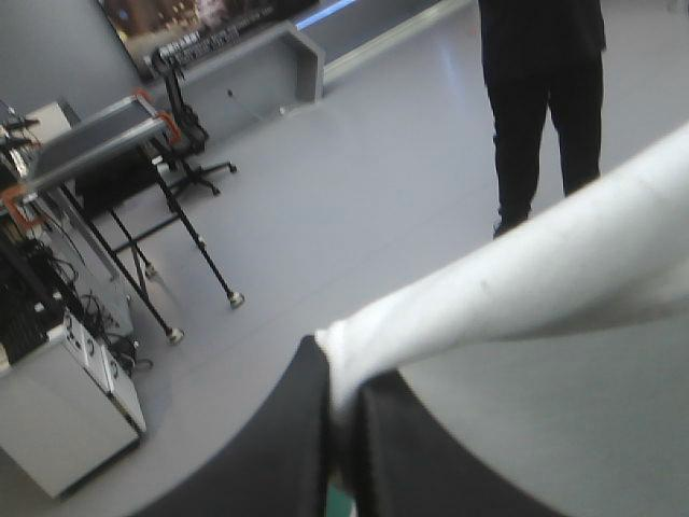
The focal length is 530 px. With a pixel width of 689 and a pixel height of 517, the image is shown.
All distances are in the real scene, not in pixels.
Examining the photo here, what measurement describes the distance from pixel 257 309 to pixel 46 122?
7.493ft

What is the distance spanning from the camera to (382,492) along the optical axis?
2.47 inches

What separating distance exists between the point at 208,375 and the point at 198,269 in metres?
1.038

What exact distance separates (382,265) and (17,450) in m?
1.657

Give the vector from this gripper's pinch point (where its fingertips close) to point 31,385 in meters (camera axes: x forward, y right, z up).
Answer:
(1.806, -1.105, -0.517)

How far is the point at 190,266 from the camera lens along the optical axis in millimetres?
3417

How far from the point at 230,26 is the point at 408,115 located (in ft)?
5.480

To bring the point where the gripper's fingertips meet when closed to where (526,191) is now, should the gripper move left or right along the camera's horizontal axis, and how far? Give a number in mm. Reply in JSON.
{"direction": "right", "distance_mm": 749}

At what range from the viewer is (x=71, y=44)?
4135 mm

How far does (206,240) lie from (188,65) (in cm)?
164.8

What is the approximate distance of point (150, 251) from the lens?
388.5cm

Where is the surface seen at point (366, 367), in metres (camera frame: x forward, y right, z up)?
(0.098, 0.005, -0.025)

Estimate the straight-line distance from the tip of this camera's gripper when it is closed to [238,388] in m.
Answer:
2.300

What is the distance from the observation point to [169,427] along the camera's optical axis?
2.254 m

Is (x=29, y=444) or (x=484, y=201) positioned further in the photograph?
(x=484, y=201)

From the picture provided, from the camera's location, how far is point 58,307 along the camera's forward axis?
2074 millimetres

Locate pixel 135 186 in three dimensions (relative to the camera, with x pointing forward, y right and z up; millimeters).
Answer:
(2486, -952, 210)

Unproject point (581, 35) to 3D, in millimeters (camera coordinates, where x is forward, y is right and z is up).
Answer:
(1579, 709, 579)

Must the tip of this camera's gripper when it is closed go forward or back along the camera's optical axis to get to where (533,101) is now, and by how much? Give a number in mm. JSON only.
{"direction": "forward", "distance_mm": 1648}

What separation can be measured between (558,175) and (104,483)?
243.0 centimetres

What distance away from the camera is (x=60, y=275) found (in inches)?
108.89

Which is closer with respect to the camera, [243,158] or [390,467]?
[390,467]

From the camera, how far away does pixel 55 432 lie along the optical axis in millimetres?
2022

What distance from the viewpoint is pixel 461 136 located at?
3436mm

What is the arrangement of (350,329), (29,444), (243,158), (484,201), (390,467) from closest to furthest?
(390,467)
(350,329)
(29,444)
(484,201)
(243,158)

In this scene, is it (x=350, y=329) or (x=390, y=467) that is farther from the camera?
(x=350, y=329)

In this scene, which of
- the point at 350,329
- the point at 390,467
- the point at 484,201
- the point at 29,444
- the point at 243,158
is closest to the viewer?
the point at 390,467
